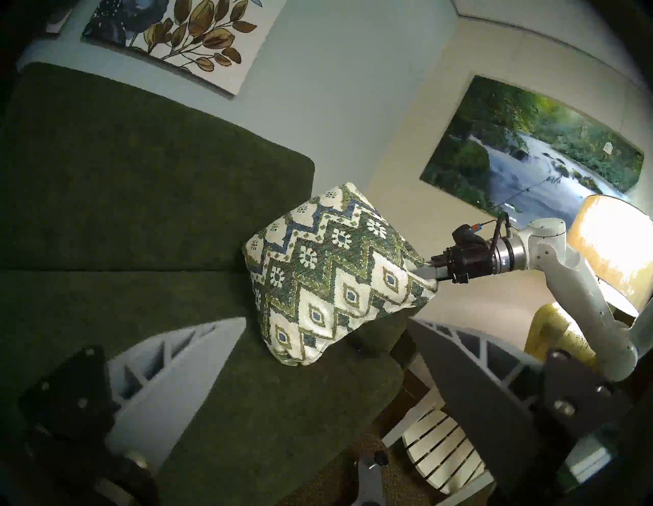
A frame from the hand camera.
<question>How far into the scene is the spot at pixel (221, 290), counting from the camera? Give it in inches. Format: JSON</question>
<answer>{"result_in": 25.9}</answer>
<question>What's the camera's distance to the throw pillow at (331, 280)? Give it in inches. Format: JSON</question>
<answer>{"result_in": 20.6}</answer>
<question>Can you estimate how far the throw pillow at (331, 280) is from the spot at pixel (221, 290)? Give it in inches. Format: JSON</question>
<answer>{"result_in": 12.9}</answer>
<question>The spot at pixel (313, 154) farther than the spot at pixel (322, 57) by? Give it in inches. Format: JSON</question>
<answer>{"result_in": 12.2}</answer>
<question>Tell me the distance between the spot at pixel (407, 494) and the spot at pixel (544, 93). Give it in inches. Format: JSON</question>
<answer>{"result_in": 85.8}</answer>
